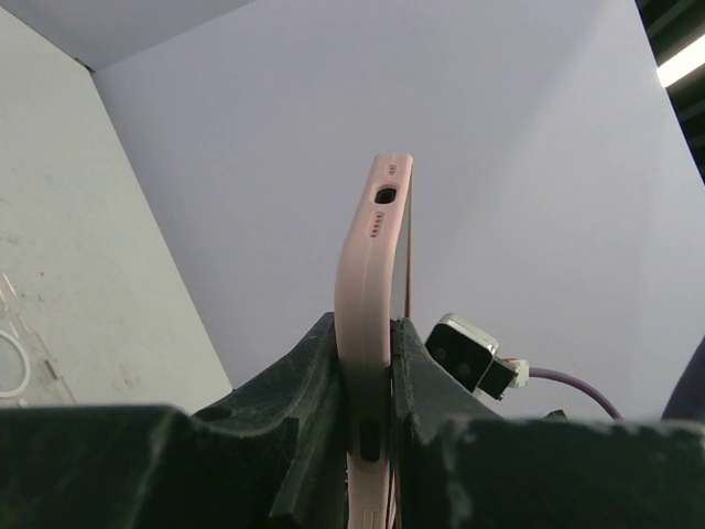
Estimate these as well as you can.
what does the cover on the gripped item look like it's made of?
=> It looks like soft silicone or a similar rubbery plastic.
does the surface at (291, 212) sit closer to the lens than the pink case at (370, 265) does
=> no
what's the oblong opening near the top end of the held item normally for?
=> It's normally there so a charging cable can be plugged into the phone's port.
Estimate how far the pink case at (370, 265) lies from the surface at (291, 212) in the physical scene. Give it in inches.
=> It's about 28.8 inches.
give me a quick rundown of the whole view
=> Two dark gripper fingers are holding a phone in a pale pink case upright, seen edge-on. Behind it are plain pale panels, with a small boxy device on a cable to the right and a clear item with a white ring at the left edge. A bright light strip shows in the top right corner.
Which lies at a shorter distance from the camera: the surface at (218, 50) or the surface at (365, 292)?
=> Looks like the surface at (365, 292).
